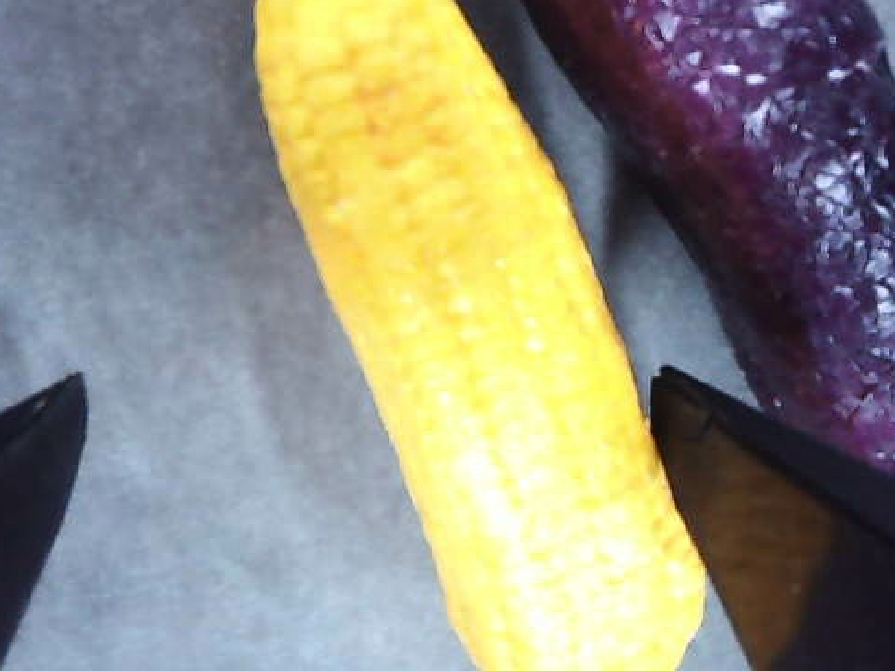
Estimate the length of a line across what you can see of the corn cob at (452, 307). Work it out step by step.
Real size ≈ 3.6 cm
Edge pixels: (353, 345), (589, 256)
Apparent size = √((589 - 353)² + (345 - 256)²) = 252 px
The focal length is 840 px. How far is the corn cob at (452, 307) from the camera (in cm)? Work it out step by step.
Distance from the camera = focal length · real size / apparent size = 840 · 3.6 / 252 = 12.0 cm
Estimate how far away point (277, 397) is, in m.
0.15
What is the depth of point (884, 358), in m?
0.13
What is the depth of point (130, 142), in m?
0.14
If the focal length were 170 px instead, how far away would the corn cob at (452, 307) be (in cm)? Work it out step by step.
Distance from the camera = focal length · real size / apparent size = 170 · 3.6 / 252 = 2.4 cm
